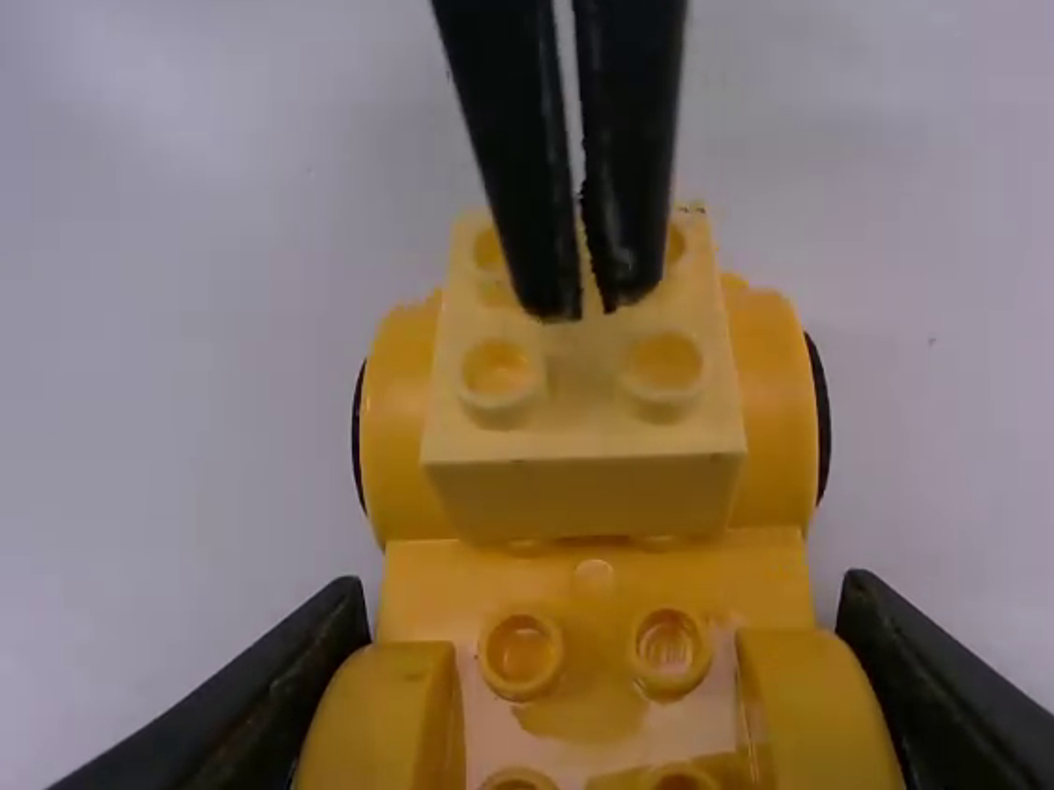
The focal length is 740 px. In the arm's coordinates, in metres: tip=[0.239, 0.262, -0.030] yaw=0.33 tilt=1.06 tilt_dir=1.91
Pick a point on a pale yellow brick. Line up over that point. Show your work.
Pale yellow brick: pixel (585, 495)
Going straight down, the gripper lands at: (606, 618)
Offset right in the image ~ -0.001 m
Offset up in the image ~ 0.007 m
Image right, in the arm's axes = (cos(yaw), sin(yaw)) = (cos(0.33), sin(0.33)) = (0.946, 0.324)
Image up, in the arm's axes = (-sin(yaw), cos(yaw)) = (-0.324, 0.946)
Move = offset right * image right + offset up * image up = -0.001 * (0.946, 0.324) + 0.007 * (-0.324, 0.946) = (-0.003, 0.006) m
New position = tip + move = (0.239, 0.262) + (-0.003, 0.006) = (0.236, 0.268) m
Length of the move = sqrt((-0.003)**2 + 0.006**2) = 0.007 m
Lined up already (within 0.02 m)? 0.007 < 0.02, so yes
